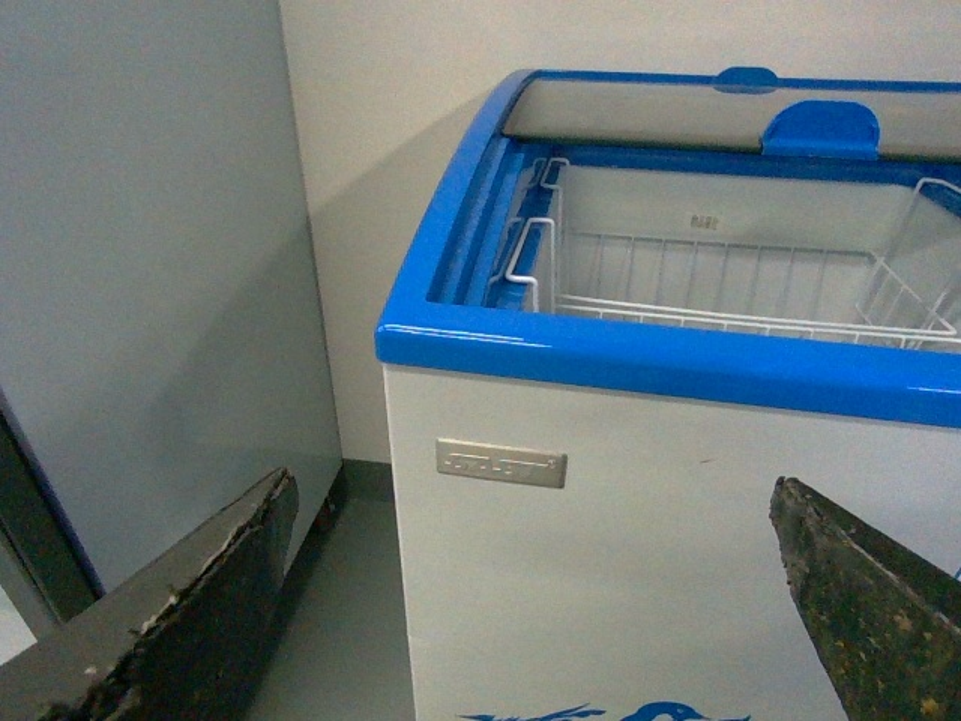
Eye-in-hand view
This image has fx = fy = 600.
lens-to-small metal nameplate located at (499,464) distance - 0.334 metres.
